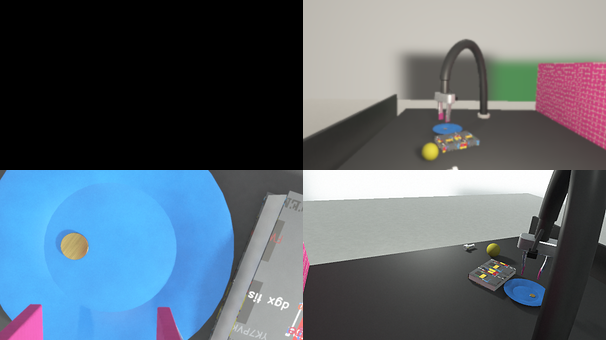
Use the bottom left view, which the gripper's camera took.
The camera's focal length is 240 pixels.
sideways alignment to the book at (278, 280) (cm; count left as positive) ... -10.9
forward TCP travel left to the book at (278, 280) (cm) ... 4.6
